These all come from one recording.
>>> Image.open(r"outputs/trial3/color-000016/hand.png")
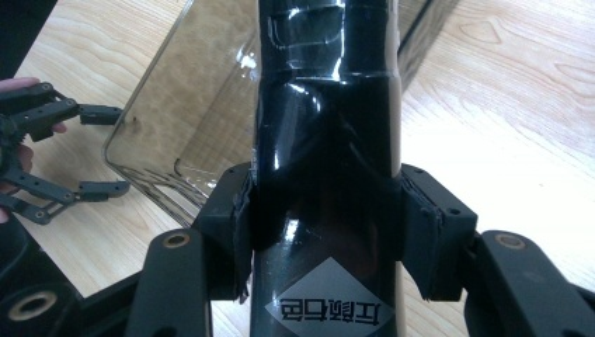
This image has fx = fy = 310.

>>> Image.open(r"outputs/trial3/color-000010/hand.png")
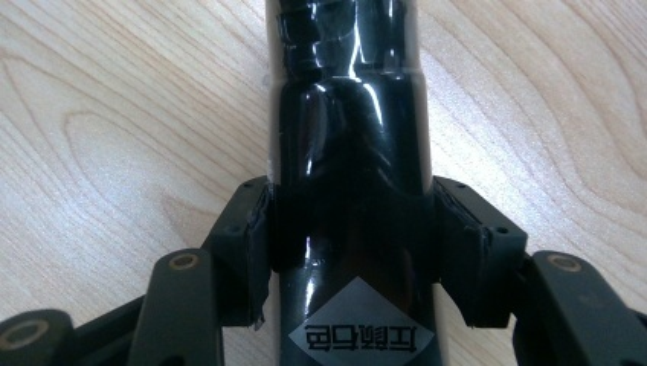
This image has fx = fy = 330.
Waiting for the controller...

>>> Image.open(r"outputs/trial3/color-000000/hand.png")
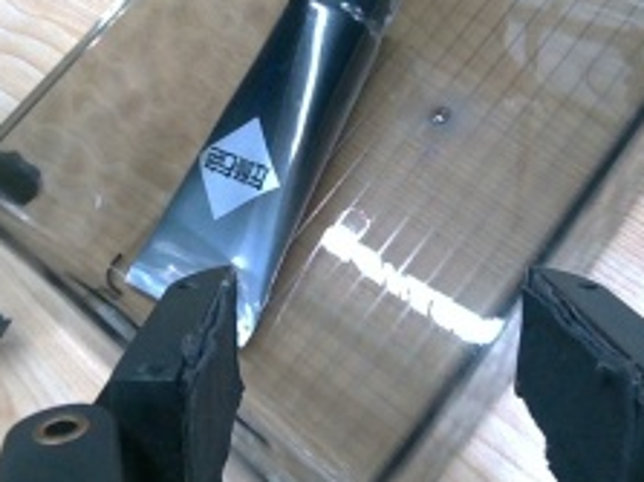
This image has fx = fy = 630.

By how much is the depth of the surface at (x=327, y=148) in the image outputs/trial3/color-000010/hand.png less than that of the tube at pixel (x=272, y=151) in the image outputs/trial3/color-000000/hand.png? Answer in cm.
15.0

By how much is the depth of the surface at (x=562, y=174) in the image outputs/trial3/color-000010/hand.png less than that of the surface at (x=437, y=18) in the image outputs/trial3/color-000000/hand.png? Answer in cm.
15.3

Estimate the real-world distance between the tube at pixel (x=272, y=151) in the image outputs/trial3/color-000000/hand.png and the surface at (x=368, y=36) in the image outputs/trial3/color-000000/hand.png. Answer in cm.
5.6

